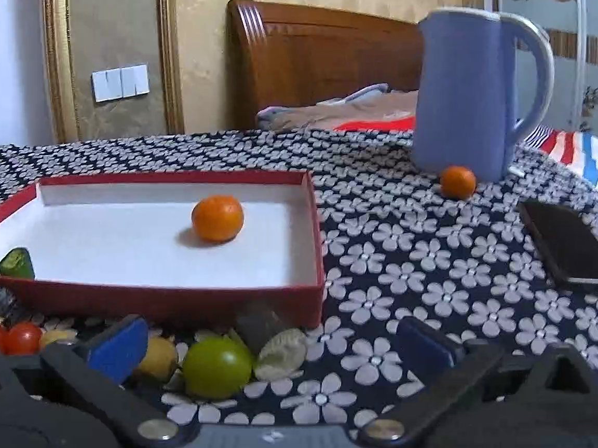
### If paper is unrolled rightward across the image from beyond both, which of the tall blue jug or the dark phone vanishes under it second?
the dark phone

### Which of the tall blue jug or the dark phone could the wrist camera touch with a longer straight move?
the tall blue jug

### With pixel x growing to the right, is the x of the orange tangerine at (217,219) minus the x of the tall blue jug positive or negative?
negative

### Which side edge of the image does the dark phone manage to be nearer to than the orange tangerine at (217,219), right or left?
right

